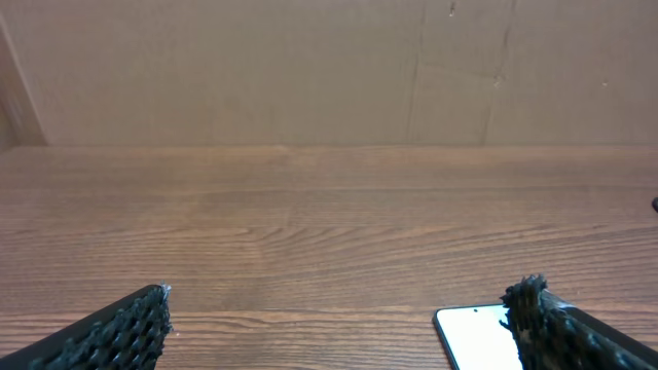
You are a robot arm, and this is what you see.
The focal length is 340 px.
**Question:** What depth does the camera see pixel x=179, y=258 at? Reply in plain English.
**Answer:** Pixel x=179, y=258 sits about 35.6 cm away.

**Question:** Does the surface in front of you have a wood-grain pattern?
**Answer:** Yes, it does.

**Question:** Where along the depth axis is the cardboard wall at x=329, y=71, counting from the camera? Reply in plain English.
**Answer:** That's 56.8 cm.

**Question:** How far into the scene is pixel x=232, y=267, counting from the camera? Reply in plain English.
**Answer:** 34.6 cm.

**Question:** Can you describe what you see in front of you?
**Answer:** I see a brown wood-grain surface with a plain tan panel standing behind it. My two dark, textured gripper fingers reach in from the lower corners, and a flat white item with a dark edge lies partly behind the right one. A small dark object is just visible at the right edge.

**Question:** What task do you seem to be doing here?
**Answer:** Unclear; possibly reaching for the flat white item.

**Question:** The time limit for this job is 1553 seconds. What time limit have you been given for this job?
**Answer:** 1553 seconds

